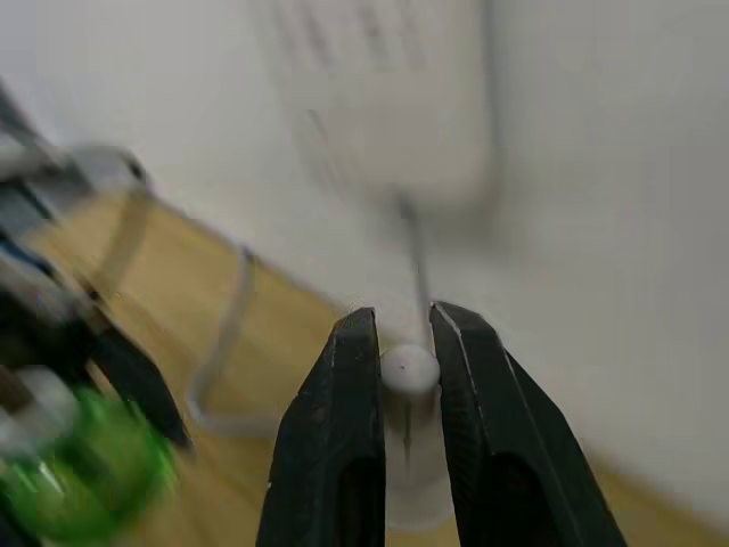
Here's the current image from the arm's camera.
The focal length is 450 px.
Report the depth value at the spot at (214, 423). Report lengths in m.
approx. 0.343 metres

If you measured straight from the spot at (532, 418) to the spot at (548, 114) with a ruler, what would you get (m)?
approx. 0.138 metres

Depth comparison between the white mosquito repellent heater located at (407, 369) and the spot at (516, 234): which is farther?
the spot at (516, 234)

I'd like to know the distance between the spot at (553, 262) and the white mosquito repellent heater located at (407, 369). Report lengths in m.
approx. 0.153 metres

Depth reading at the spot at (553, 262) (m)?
approx. 0.210 metres

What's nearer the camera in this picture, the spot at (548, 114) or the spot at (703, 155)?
the spot at (703, 155)

